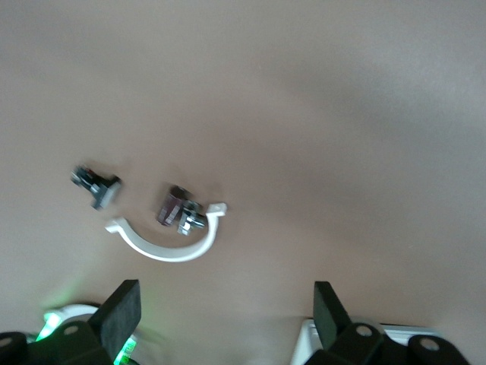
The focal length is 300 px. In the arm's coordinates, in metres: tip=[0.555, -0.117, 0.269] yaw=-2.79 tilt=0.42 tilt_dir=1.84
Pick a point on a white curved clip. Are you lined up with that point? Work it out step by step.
White curved clip: at (118, 224)
Where the gripper would land: (243, 132)
Error right in the image: about -0.206 m
Error up in the image: about -0.150 m
Image right, in the arm's axes = (cos(yaw), sin(yaw)) = (cos(-2.79), sin(-2.79)) = (-0.939, -0.344)
Image up, in the arm's axes = (-sin(yaw), cos(yaw)) = (0.344, -0.939)
Move = error right * image right + error up * image up = -0.206 * (-0.939, -0.344) + (-0.150) * (0.344, -0.939) = (0.142, 0.212) m
New position = tip + move = (0.555, -0.117) + (0.142, 0.212) = (0.697, 0.095) m
Length of the move = sqrt(0.142^2 + 0.212^2) = 0.255 m
Lined up (within 0.02 m)? 0.255 >= 0.02, so no
